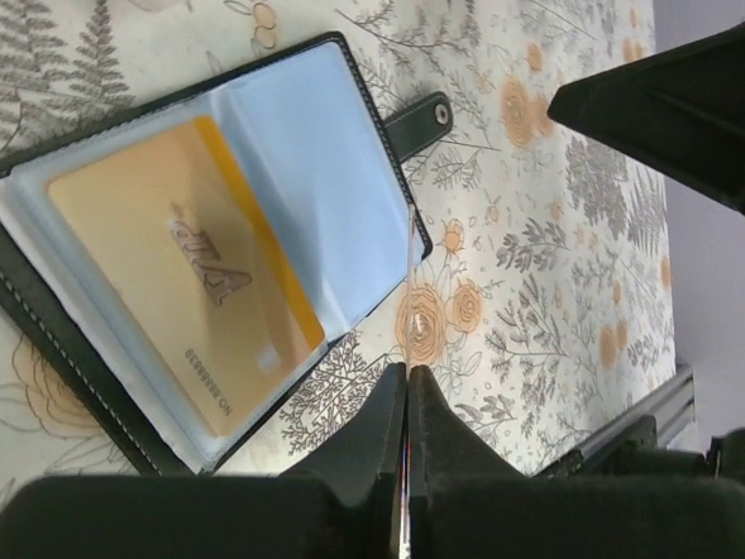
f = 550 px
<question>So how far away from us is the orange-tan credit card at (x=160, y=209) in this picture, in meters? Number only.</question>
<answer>0.152</answer>
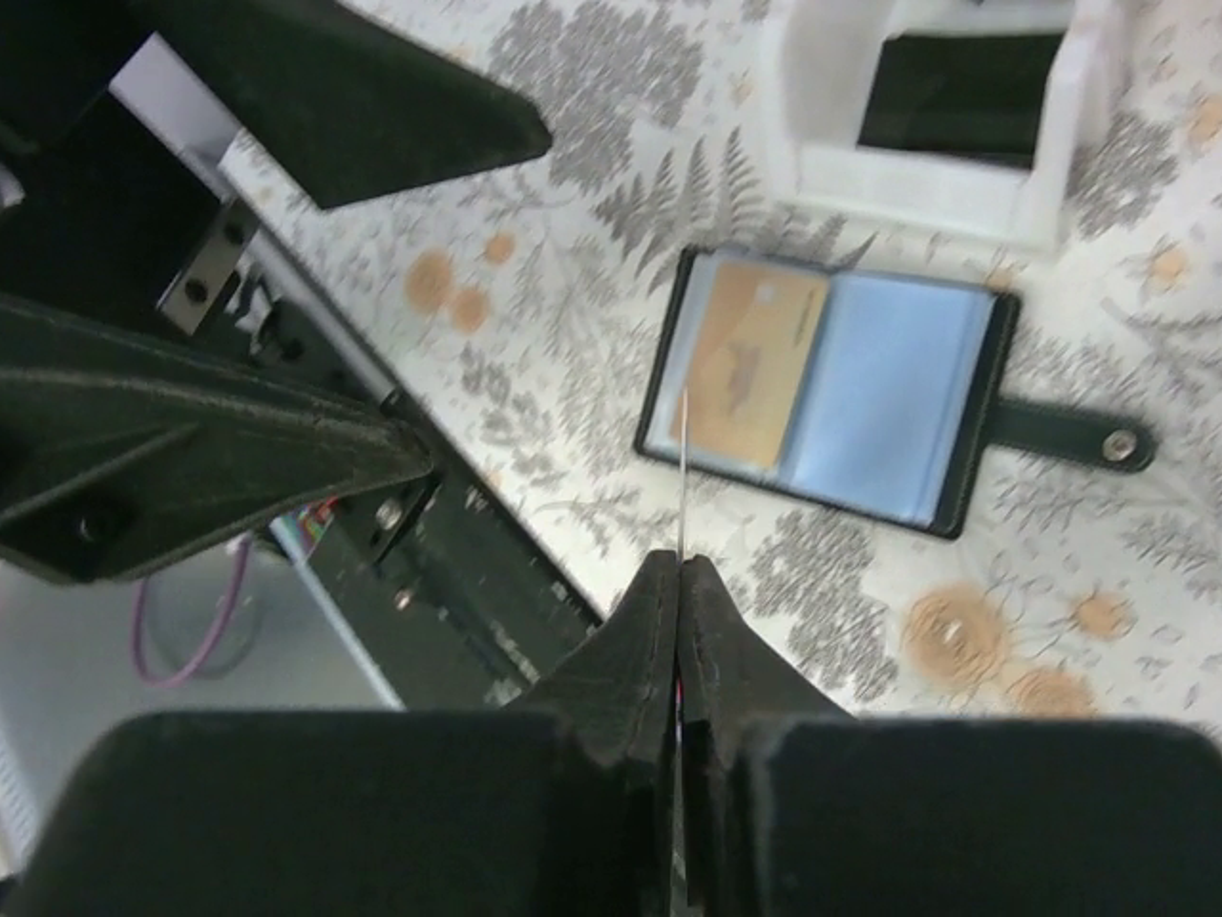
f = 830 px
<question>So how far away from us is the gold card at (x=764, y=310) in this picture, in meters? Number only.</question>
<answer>0.369</answer>
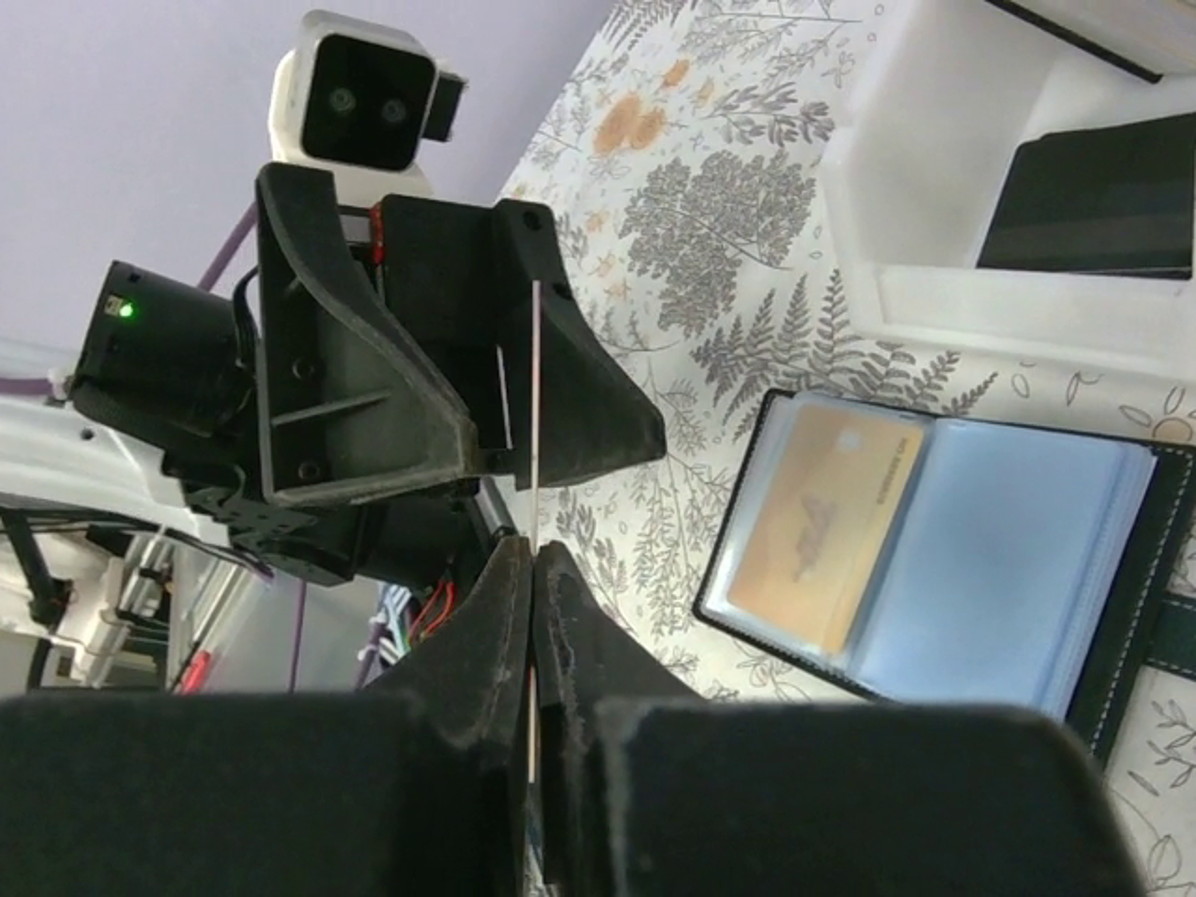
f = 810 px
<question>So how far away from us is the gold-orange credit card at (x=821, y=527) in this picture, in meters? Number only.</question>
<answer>0.301</answer>
